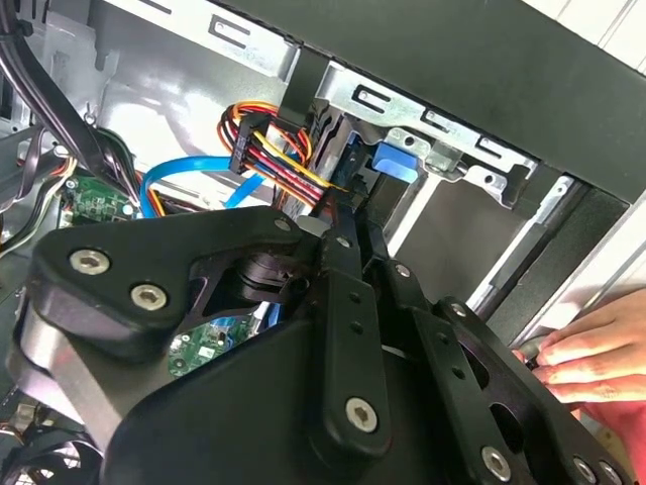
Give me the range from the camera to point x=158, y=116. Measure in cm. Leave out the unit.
28.9

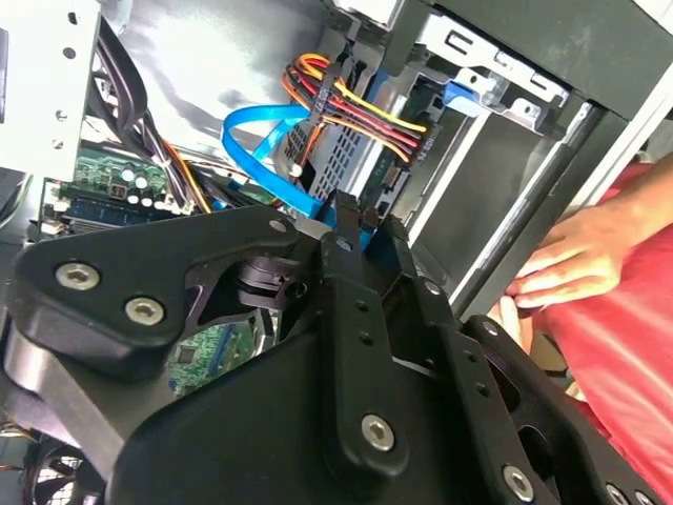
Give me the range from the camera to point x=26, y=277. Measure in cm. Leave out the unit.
6.3

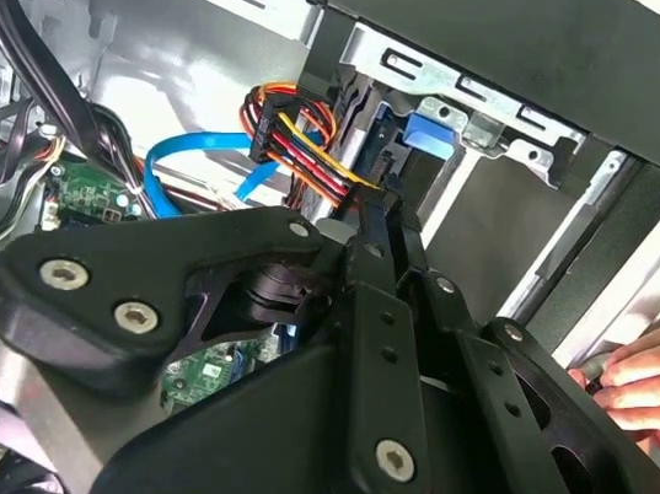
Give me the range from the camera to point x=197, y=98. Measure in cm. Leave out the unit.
31.1

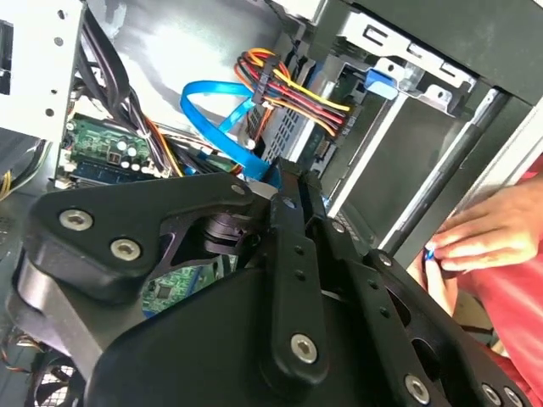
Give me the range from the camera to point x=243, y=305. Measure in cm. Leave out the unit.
7.5

